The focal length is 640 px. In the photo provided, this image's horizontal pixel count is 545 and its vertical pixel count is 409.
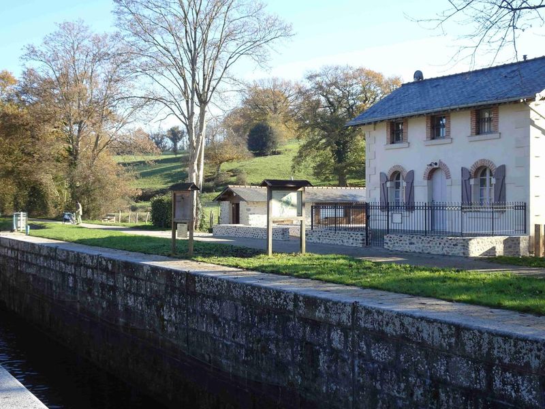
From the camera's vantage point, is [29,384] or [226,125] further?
[226,125]

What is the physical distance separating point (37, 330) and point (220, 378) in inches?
402

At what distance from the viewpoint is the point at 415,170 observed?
2620cm

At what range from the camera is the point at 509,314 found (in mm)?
7715

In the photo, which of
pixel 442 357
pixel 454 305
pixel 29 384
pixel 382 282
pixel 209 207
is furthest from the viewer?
pixel 209 207

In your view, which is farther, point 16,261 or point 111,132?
point 111,132

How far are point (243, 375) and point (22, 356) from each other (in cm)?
795

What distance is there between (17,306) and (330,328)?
1619cm

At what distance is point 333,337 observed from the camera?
27.3 ft

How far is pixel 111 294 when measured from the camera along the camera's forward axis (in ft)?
48.4

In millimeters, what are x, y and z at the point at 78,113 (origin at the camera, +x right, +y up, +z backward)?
(-13560, 6363, -44750)

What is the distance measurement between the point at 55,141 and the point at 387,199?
1049 inches

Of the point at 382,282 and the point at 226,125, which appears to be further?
the point at 226,125

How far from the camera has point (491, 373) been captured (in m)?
6.38

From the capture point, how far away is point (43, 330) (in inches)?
727

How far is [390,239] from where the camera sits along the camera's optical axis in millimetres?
21078

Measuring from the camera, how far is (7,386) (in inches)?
232

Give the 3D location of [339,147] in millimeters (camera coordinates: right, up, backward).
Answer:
(5963, 5055, -56844)

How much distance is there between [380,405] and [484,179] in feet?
58.8

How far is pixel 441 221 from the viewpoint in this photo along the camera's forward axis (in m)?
24.7

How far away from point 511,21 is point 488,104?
461 inches

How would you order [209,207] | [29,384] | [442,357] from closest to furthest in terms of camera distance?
[442,357], [29,384], [209,207]

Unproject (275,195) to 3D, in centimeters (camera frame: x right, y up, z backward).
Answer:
(7, 21, -1555)
